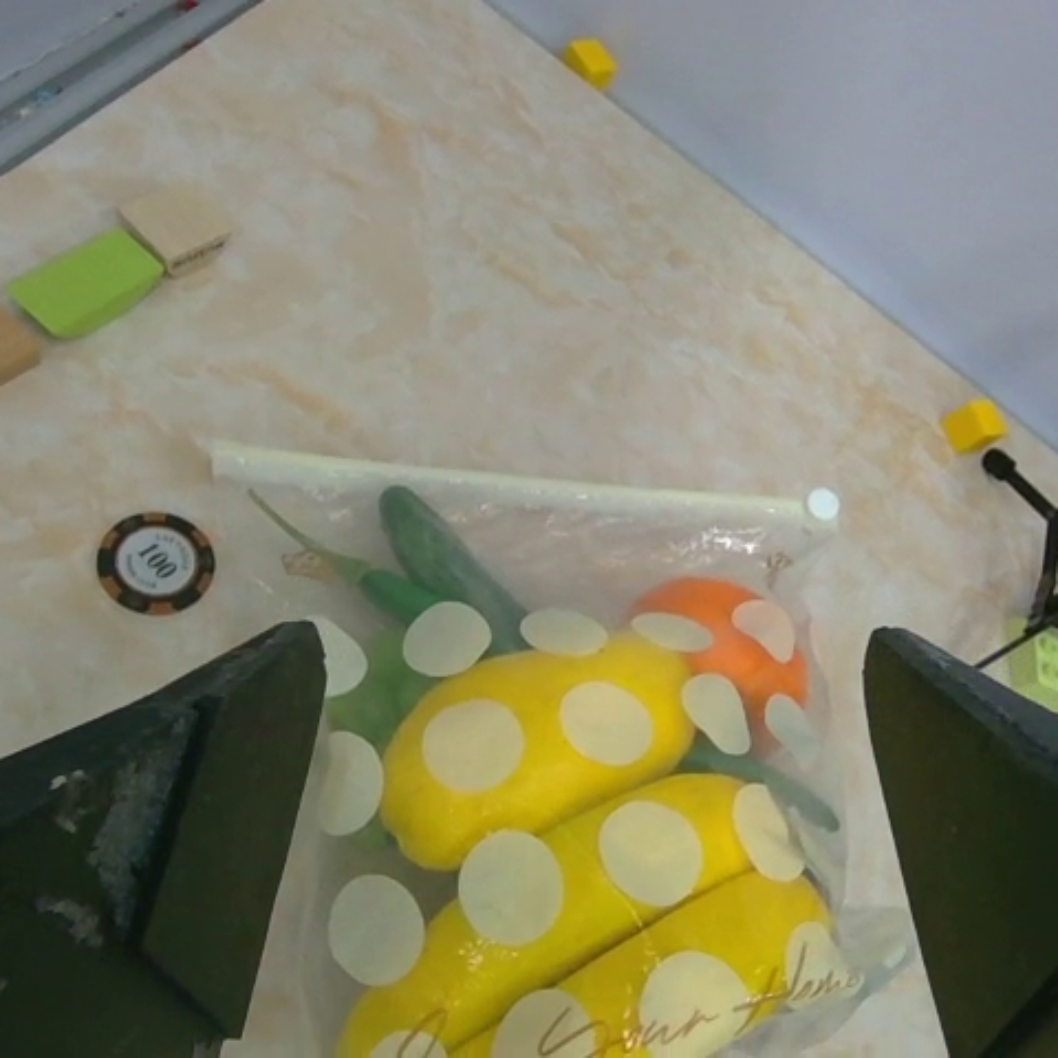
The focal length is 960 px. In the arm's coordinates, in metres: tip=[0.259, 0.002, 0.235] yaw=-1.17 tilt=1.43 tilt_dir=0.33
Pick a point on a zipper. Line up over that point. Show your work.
Zipper: at (519, 483)
Spot straight below the gripper: (325, 848)
Offset right in the image ≈ 0.073 m
Offset up in the image ≈ 0.173 m
Image right, in the arm's axes = (cos(yaw), sin(yaw)) = (cos(-1.17), sin(-1.17)) = (0.390, -0.921)
Image up, in the arm's axes = (-sin(yaw), cos(yaw)) = (0.921, 0.390)
Move = offset right × image right + offset up × image up = 0.073 × (0.390, -0.921) + 0.173 × (0.921, 0.390) = (0.188, 0.000) m
New position = tip + move = (0.259, 0.002) + (0.188, 0.000) = (0.447, 0.002) m
Length of the move = √(0.188² + 0.000²) = 0.188 m
Lined up before the move (within 0.02 m)? 0.188 ≥ 0.02, so no
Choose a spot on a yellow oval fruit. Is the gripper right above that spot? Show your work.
Yellow oval fruit: at (519, 750)
Spot straight below the gripper: (325, 848)
Offset right in the image ≈ 0.044 m
Offset up in the image ≈ 0.026 m
Image right, in the arm's axes = (cos(yaw), sin(yaw)) = (cos(-1.17), sin(-1.17)) = (0.390, -0.921)
Image up, in the arm's axes = (-sin(yaw), cos(yaw)) = (0.921, 0.390)
Move = offset right × image right + offset up × image up = 0.044 × (0.390, -0.921) + 0.026 × (0.921, 0.390) = (0.041, -0.030) m
New position = tip + move = (0.259, 0.002) + (0.041, -0.030) = (0.300, -0.028) m
Length of the move = √(0.041² + (-0.030)²) = 0.051 m
Lined up (within 0.02 m)? 0.051 ≥ 0.02, so no
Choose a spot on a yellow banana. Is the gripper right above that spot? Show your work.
Yellow banana: at (607, 884)
Spot straight below the gripper: (325, 848)
Offset right in the image ≈ 0.067 m
Offset up in the image ≈ -0.011 m
Image right, in the arm's axes = (cos(yaw), sin(yaw)) = (cos(-1.17), sin(-1.17)) = (0.390, -0.921)
Image up, in the arm's axes = (-sin(yaw), cos(yaw)) = (0.921, 0.390)
Move = offset right × image right + offset up × image up = 0.067 × (0.390, -0.921) + (-0.011) × (0.921, 0.390) = (0.016, -0.066) m
New position = tip + move = (0.259, 0.002) + (0.016, -0.066) = (0.275, -0.064) m
Length of the move = √(0.016² + (-0.066)²) = 0.068 m
Lined up (within 0.02 m)? 0.068 ≥ 0.02, so no
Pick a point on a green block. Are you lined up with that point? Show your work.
Green block: at (91, 278)
Spot straight below the gripper: (325, 848)
Offset right in the image ≈ -0.110 m
Offset up in the image ≈ 0.212 m
Image right, in the arm's axes = (cos(yaw), sin(yaw)) = (cos(-1.17), sin(-1.17)) = (0.390, -0.921)
Image up, in the arm's axes = (-sin(yaw), cos(yaw)) = (0.921, 0.390)
Move = offset right × image right + offset up × image up = -0.110 × (0.390, -0.921) + 0.212 × (0.921, 0.390) = (0.152, 0.184) m
New position = tip + move = (0.259, 0.002) + (0.152, 0.184) = (0.411, 0.186) m
Length of the move = √(0.152² + 0.184²) = 0.239 m
Lined up (within 0.02 m)? 0.239 ≥ 0.02, so no
